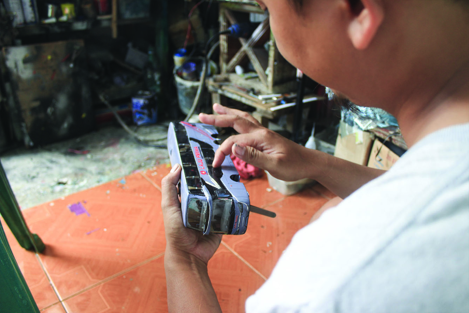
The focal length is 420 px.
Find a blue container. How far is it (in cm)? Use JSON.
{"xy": [144, 108], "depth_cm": 181.2}
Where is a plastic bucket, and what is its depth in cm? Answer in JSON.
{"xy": [189, 91], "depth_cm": 168.6}
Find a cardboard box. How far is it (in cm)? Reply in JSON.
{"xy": [353, 145], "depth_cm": 122.2}
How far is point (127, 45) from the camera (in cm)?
199.9
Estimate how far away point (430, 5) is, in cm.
51.0
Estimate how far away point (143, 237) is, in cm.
114.2
